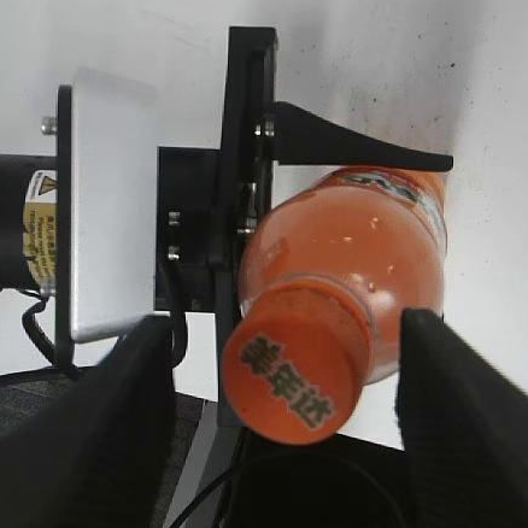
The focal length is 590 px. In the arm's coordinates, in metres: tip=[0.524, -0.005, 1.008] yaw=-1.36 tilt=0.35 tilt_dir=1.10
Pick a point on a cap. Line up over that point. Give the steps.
Cap: pixel (293, 375)
Spot straight below the gripper: (287, 355)
Error right in the image ≈ 0.003 m
Error up in the image ≈ 0.000 m
Image right, in the arm's axes = (cos(yaw), sin(yaw)) = (cos(-1.36), sin(-1.36)) = (0.209, -0.978)
Image up, in the arm's axes = (-sin(yaw), cos(yaw)) = (0.978, 0.209)
Move = error right × image right + error up × image up = 0.003 × (0.209, -0.978) + 0.000 × (0.978, 0.209) = (0.001, -0.003) m
Goal = tip + move = (0.524, -0.005) + (0.001, -0.003) = (0.525, -0.008) m
Length of the move = √(0.001² + (-0.003)²) = 0.003 m
Lined up before moving (within 0.02 m)? 0.003 < 0.02, so yes
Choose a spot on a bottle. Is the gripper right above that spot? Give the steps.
Bottle: pixel (368, 246)
Spot straight below the gripper: (287, 355)
Error right in the image ≈ 0.012 m
Error up in the image ≈ 0.016 m
Image right, in the arm's axes = (cos(yaw), sin(yaw)) = (cos(-1.36), sin(-1.36)) = (0.209, -0.978)
Image up, in the arm's axes = (-sin(yaw), cos(yaw)) = (0.978, 0.209)
Move = error right × image right + error up × image up = 0.012 × (0.209, -0.978) + 0.016 × (0.978, 0.209) = (0.018, -0.008) m
Goal = tip + move = (0.524, -0.005) + (0.018, -0.008) = (0.542, -0.013) m
Length of the move = √(0.018² + (-0.008)²) = 0.01970 m
Lined up (within 0.02 m)? 0.01970 < 0.02, so yes
